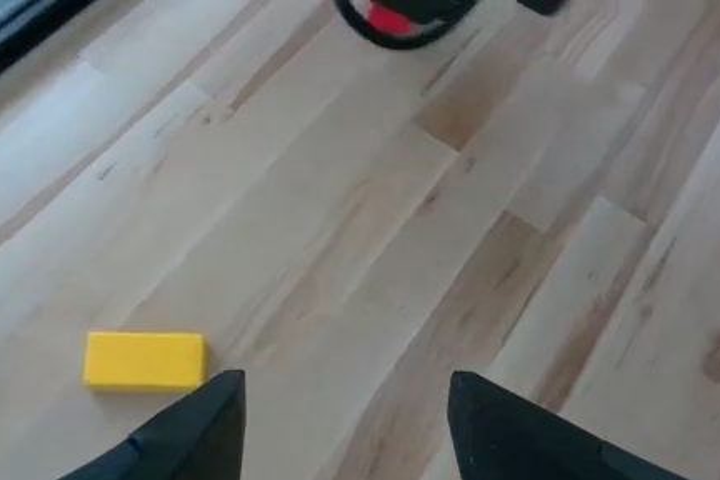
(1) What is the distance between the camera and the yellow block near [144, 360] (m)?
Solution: About 0.282 m from the camera.
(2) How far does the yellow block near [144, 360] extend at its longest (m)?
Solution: My estimate is 0.065 m.
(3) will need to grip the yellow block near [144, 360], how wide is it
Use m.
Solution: My estimate is 0.032 m.
